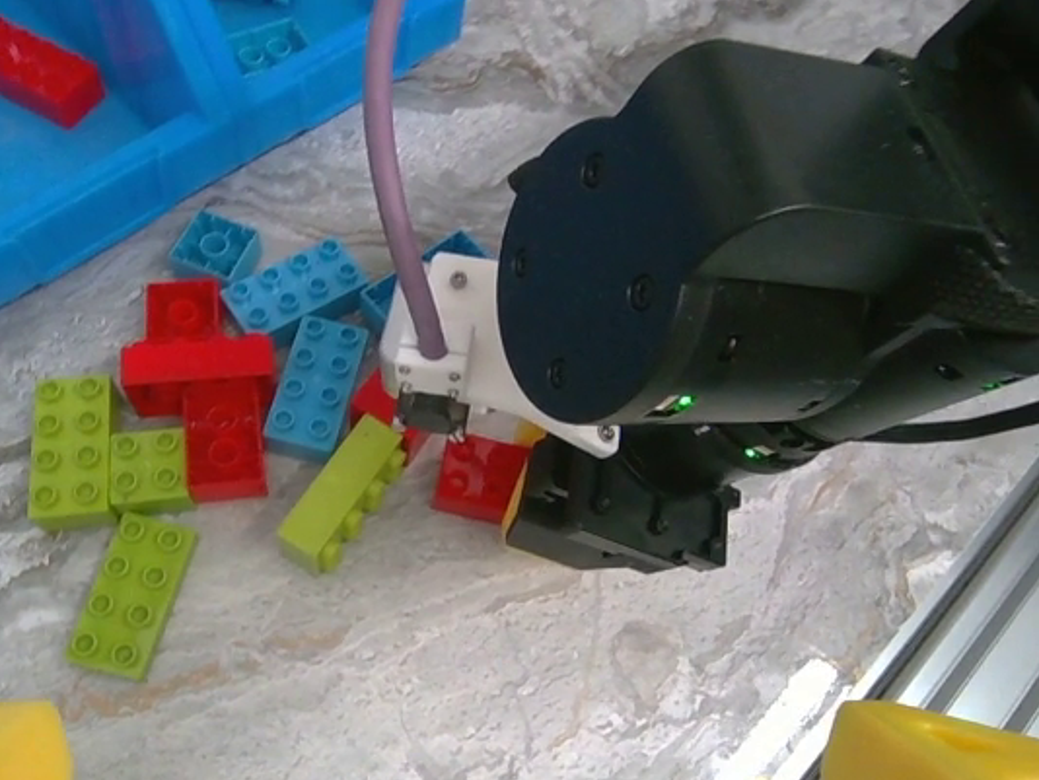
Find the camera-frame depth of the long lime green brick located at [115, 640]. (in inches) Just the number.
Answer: 11.8
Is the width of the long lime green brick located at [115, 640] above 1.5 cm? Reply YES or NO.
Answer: YES
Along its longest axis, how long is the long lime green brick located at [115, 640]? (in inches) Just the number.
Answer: 2.5
